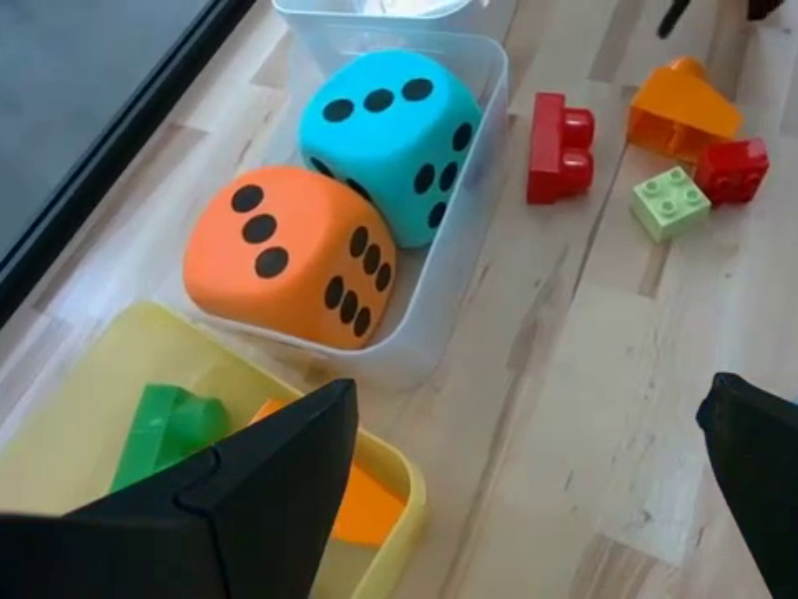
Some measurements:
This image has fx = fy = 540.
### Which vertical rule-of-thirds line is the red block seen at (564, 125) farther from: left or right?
left

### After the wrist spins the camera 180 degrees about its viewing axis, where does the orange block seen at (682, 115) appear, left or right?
left

